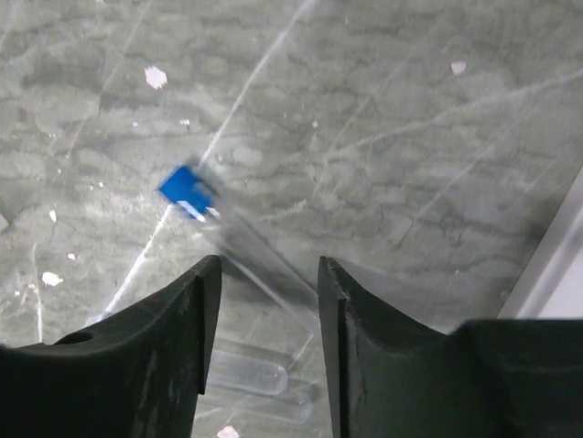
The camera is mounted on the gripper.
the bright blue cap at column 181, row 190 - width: 18 millimeters
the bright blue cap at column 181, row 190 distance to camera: 144 millimeters
